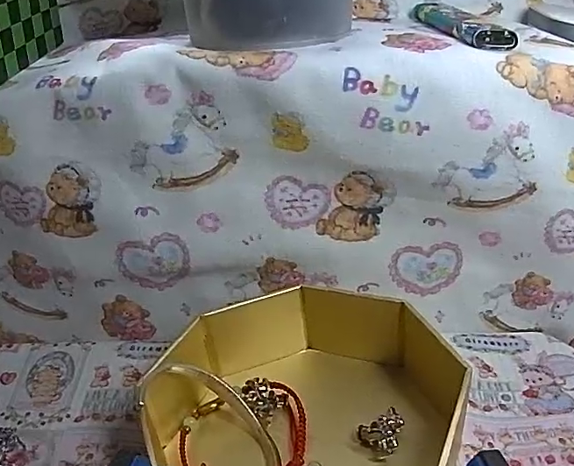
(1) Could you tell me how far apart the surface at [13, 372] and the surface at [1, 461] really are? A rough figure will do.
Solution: 6cm
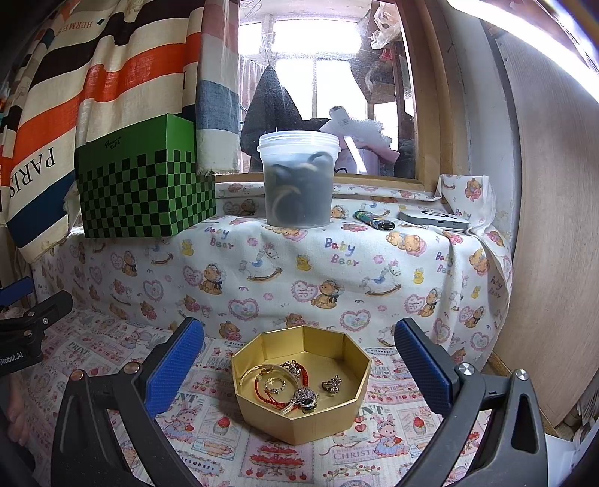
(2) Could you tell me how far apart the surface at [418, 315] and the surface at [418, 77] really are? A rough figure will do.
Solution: 42cm
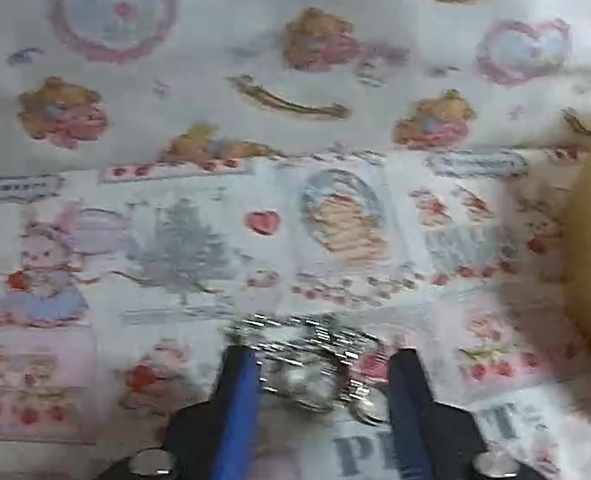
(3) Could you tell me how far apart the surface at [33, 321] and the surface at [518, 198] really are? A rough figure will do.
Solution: 17cm
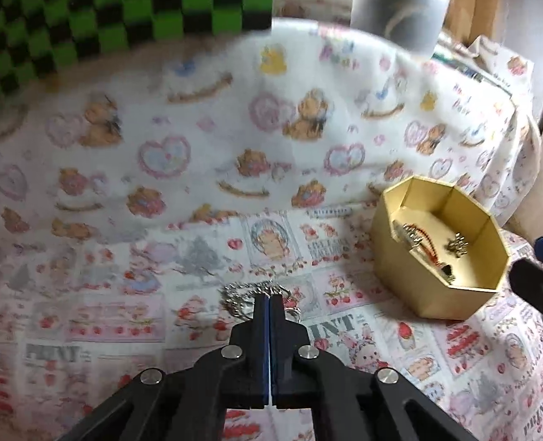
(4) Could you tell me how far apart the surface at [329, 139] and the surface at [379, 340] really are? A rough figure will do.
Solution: 14cm
